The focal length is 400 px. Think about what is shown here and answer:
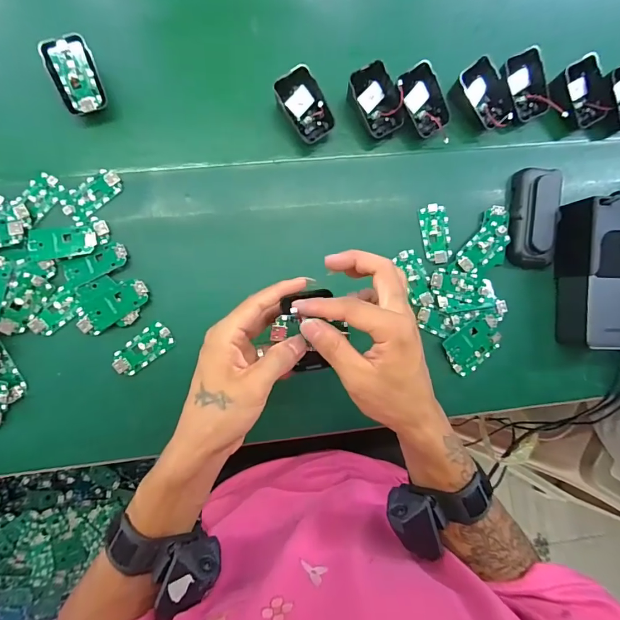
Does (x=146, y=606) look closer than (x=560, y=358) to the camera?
Yes

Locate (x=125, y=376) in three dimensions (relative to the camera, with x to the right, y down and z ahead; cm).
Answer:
(-19.0, 6.8, 41.4)

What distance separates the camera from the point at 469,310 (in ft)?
1.465

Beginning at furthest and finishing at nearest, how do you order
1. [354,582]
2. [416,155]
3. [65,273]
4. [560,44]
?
[560,44]
[416,155]
[65,273]
[354,582]

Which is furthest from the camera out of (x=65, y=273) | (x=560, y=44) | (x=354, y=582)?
(x=560, y=44)

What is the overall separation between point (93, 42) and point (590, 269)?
0.702m

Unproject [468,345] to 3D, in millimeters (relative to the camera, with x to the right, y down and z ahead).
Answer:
(175, 40, 444)

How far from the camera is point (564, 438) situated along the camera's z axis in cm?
77.5

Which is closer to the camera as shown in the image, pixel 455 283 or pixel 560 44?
pixel 455 283

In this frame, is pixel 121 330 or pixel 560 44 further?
pixel 560 44

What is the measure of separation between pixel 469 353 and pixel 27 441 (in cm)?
47.6

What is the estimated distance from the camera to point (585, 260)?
0.419m

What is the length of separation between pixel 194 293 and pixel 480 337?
0.315 m

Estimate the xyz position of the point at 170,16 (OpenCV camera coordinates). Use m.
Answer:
(-0.205, -0.433, 0.593)

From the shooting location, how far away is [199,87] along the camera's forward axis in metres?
0.652

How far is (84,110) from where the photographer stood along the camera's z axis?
1.346 ft

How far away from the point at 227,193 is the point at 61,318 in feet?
0.697

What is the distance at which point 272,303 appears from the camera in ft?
1.023

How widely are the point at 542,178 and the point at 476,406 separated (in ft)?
0.856

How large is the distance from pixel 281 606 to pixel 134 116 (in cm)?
67.6

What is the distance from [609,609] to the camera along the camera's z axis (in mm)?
334

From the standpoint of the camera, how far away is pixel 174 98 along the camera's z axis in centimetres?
64.7

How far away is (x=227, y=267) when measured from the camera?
42.8cm
